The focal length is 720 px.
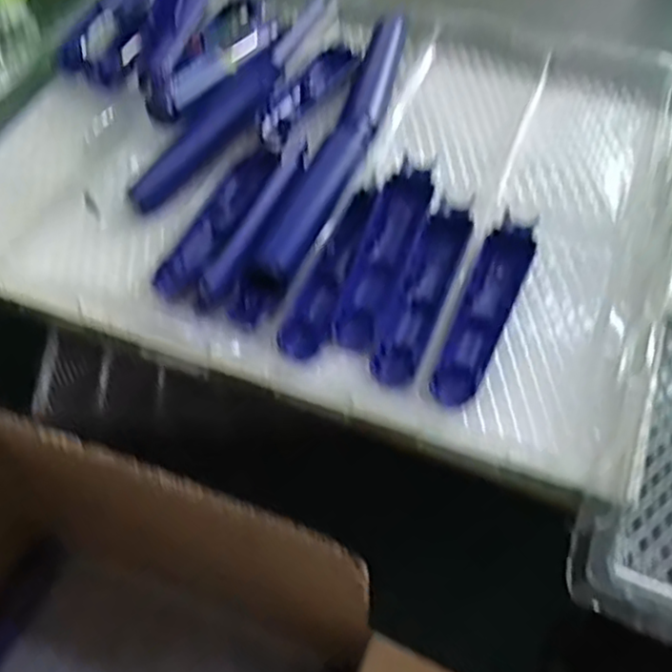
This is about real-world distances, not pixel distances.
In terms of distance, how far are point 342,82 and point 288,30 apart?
79mm

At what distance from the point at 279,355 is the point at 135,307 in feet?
0.36

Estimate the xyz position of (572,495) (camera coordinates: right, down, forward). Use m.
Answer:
(0.145, 0.098, 0.444)

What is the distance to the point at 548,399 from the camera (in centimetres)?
48.0

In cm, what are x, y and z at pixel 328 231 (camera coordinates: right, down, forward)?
(-0.6, -7.7, 52.9)

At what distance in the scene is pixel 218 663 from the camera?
67.3cm

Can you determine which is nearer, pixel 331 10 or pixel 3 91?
pixel 3 91

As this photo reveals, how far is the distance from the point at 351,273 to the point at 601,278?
184 mm

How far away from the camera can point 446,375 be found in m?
0.47

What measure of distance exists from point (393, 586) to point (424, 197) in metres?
0.78

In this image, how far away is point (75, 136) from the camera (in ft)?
2.06

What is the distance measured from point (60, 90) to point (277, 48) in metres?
0.20

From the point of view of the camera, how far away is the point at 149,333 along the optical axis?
19.80 inches

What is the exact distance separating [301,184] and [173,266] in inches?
4.70

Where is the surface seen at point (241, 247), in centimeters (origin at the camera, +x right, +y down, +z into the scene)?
(-6.8, -6.4, 51.7)

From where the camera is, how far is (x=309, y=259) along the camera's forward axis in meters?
0.52

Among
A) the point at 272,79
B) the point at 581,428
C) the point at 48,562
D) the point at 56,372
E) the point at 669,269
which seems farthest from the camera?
the point at 56,372

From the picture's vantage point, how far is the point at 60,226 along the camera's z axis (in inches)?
21.98

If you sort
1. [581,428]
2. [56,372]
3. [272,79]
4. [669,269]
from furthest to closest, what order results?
1. [56,372]
2. [272,79]
3. [669,269]
4. [581,428]

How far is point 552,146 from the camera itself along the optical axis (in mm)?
610

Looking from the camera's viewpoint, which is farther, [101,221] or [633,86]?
[633,86]

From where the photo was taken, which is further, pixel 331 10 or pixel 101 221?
pixel 331 10

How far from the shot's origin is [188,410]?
1.22m
